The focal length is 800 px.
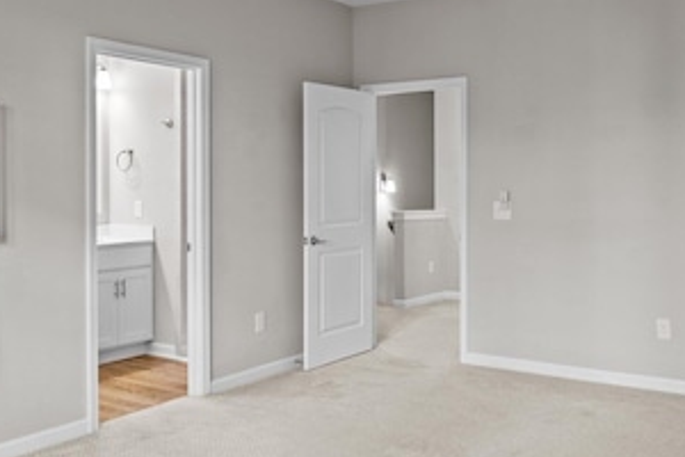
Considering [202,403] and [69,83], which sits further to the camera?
[202,403]

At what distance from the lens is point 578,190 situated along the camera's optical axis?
5163 millimetres

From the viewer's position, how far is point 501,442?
404 centimetres

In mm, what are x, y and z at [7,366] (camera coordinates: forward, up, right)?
(3852, -637, -1554)

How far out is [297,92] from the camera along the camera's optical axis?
5585 millimetres

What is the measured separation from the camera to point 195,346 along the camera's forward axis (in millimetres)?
4886

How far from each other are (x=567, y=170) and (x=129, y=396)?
311 centimetres

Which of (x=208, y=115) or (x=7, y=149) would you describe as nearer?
(x=7, y=149)

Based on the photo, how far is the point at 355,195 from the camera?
19.5 feet

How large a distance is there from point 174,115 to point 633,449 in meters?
3.80

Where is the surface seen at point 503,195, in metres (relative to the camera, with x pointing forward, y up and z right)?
(5.48, 0.23, 1.11)

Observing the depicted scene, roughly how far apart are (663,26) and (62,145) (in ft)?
11.6

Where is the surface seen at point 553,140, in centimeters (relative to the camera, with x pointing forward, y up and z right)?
(525, 59, 140)

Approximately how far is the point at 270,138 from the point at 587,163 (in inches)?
82.2

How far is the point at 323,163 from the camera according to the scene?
5.60 metres

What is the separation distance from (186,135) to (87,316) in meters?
1.71

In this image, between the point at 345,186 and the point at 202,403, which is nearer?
the point at 202,403

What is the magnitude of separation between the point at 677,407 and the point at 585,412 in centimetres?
55

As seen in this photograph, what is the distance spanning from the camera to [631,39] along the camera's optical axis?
193 inches

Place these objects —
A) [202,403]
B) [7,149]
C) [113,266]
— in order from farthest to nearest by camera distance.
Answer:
[113,266] > [202,403] > [7,149]

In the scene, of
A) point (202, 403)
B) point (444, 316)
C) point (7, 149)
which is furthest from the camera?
point (444, 316)

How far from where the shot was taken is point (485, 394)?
491 centimetres

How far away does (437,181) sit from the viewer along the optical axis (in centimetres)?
912
